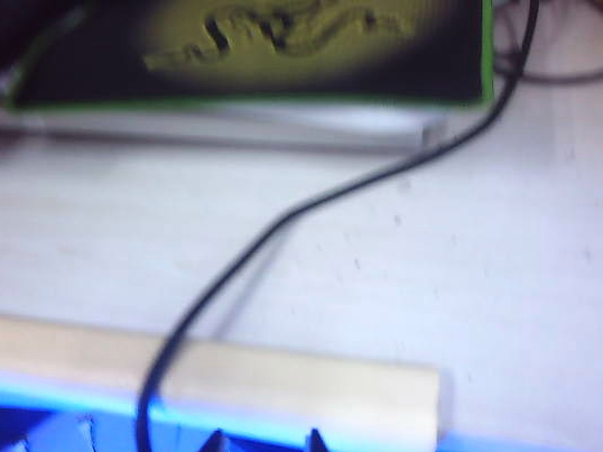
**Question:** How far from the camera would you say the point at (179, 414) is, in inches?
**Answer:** 8.8 in

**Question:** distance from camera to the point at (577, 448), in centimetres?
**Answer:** 19.3 cm

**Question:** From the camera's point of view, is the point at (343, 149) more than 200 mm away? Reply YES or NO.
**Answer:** YES

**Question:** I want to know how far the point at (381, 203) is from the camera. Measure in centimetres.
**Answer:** 29.8 cm

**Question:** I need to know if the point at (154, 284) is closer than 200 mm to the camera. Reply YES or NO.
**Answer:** NO

